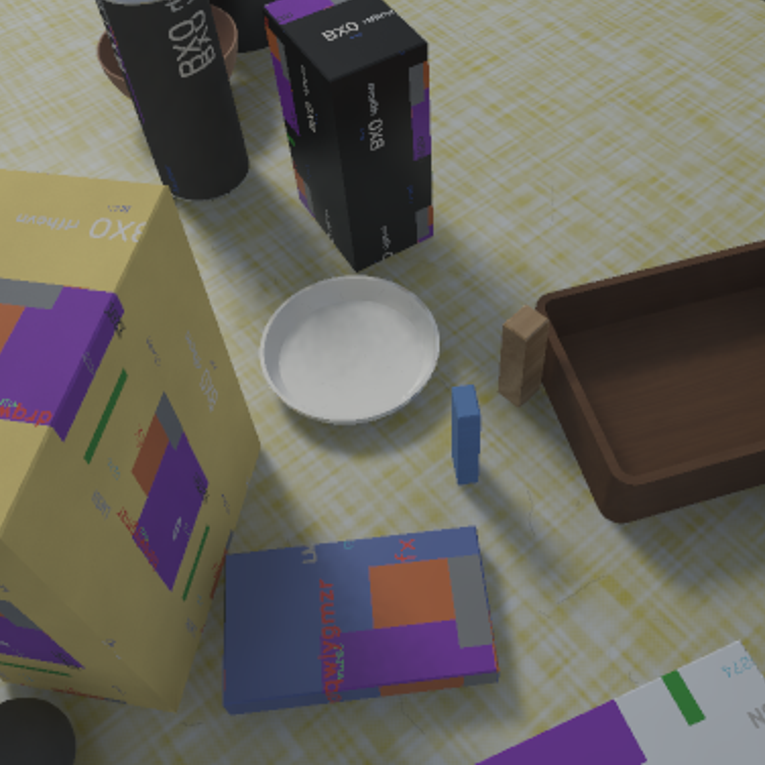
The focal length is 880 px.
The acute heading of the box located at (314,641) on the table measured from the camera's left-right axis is 5 deg.
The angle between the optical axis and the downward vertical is 35 deg.
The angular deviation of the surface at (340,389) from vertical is 90 deg.
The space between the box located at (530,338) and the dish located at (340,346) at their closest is 0.031 m.
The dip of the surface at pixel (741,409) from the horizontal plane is 0 deg.
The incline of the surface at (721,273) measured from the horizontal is 90 deg.
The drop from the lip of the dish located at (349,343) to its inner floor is 0.011 m.
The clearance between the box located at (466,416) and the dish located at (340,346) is 0.030 m.
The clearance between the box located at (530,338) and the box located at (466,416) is 0.033 m.
